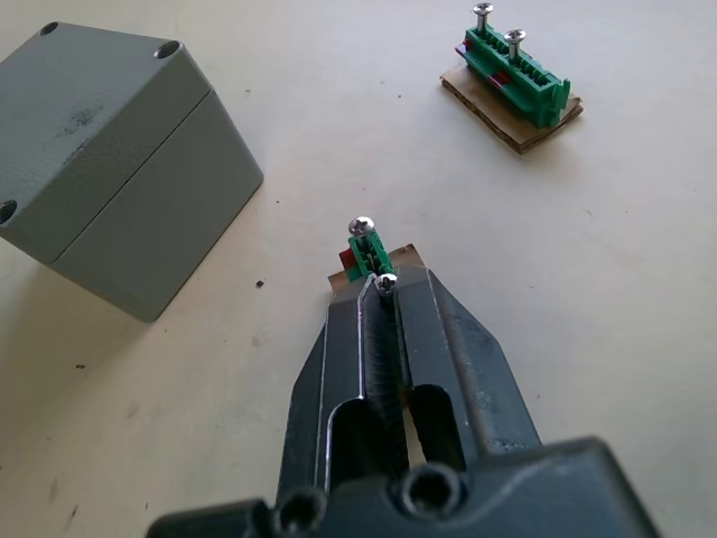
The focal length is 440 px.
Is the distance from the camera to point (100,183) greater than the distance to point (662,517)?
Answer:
Yes.
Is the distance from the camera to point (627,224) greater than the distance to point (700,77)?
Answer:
No.
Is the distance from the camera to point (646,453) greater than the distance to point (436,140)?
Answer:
No.
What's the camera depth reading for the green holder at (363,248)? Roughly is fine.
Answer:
0.11 metres.
